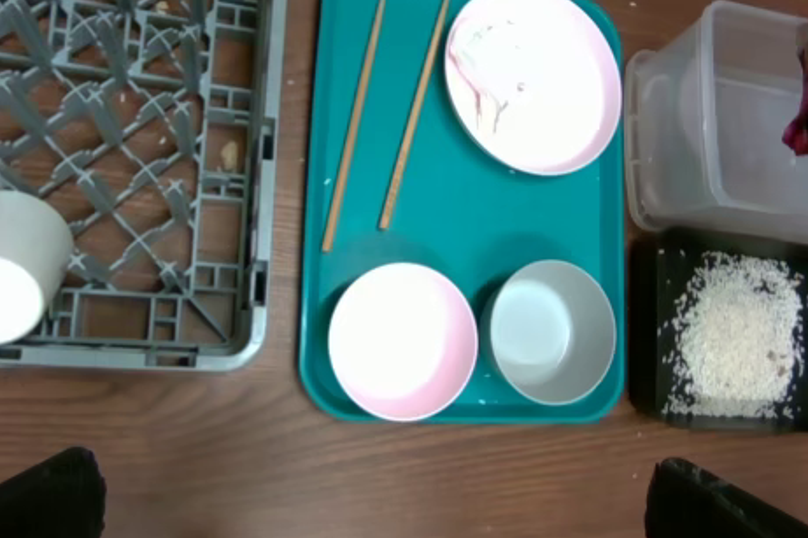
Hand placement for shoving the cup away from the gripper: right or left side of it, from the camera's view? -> right
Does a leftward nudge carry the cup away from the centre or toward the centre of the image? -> away from the centre
